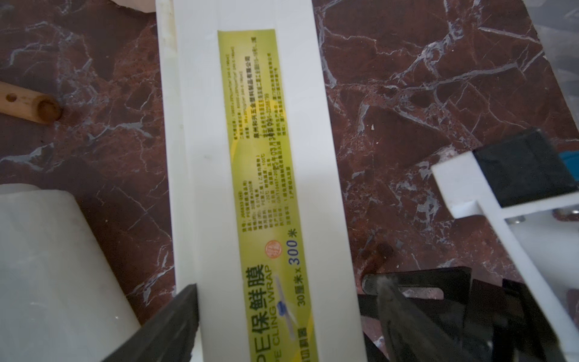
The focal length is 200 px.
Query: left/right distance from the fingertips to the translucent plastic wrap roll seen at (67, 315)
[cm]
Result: My estimate is 13.3 cm to the left.
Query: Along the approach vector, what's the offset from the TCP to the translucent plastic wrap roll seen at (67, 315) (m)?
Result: Around 0.012 m to go.
